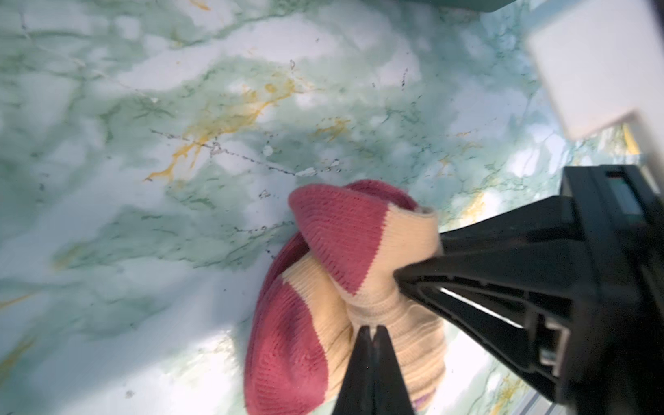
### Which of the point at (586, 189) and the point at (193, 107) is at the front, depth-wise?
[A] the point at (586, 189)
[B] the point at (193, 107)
A

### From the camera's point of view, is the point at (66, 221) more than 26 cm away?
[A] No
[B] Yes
A

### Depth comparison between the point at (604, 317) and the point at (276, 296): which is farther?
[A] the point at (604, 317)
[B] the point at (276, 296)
B

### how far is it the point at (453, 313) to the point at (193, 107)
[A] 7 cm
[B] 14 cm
B

